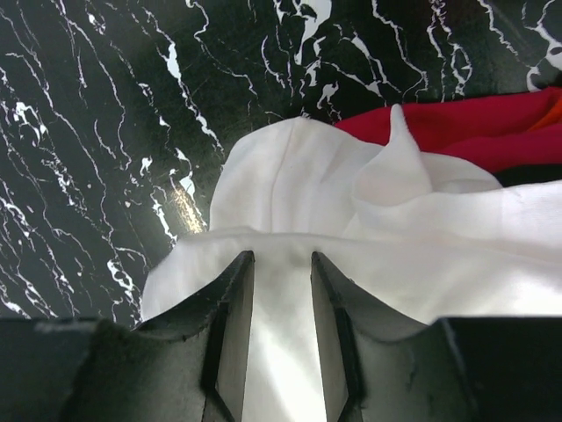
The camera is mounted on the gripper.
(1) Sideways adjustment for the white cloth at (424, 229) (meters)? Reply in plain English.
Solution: The lateral shift required before the jaws line up with the white cloth at (424, 229) is 0.066 meters to the right.
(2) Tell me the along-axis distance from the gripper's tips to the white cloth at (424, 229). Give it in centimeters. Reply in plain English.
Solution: Along where the gripper points, the separation between its tips and the white cloth at (424, 229) is 1.4 centimeters.
